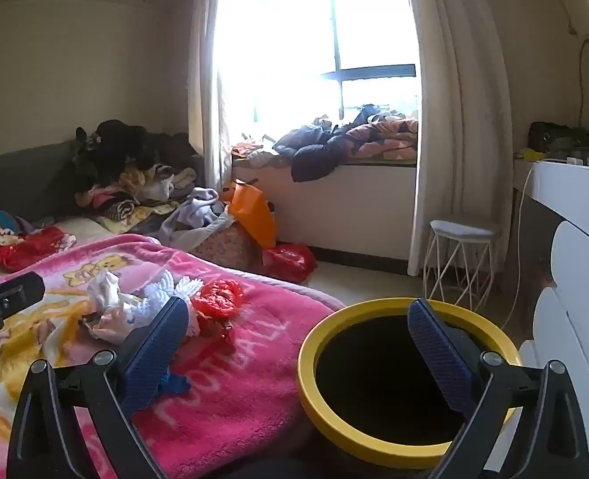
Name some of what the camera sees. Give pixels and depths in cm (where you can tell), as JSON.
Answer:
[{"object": "red wrapper", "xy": [218, 298], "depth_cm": 38.5}, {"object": "white dresser", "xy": [587, 333]}, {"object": "white wire stool", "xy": [464, 229]}, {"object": "yellow-rimmed bin", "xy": [332, 413], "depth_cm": 20.9}]

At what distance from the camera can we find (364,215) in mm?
1587

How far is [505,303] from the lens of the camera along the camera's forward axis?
1.06 meters

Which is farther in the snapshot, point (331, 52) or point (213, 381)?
point (331, 52)

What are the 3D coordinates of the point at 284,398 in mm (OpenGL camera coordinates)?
(-12, -183, -274)

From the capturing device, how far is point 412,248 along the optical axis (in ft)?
4.04

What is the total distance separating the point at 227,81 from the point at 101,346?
2.06 m

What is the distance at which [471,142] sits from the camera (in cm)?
105.3

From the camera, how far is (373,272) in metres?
1.62

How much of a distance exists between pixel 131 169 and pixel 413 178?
1770 mm

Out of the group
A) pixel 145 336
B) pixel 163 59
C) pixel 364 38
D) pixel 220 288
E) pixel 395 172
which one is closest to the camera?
pixel 145 336

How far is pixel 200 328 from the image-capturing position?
34.8 centimetres

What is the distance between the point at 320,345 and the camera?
31.6 cm

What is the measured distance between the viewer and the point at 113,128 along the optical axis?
152.7 centimetres

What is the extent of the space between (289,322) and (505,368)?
36.0cm

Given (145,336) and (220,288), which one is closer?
(145,336)

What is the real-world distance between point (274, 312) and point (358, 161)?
1274 millimetres

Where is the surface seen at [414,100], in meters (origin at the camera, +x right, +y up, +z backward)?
(0.737, 0.846, -1.388)
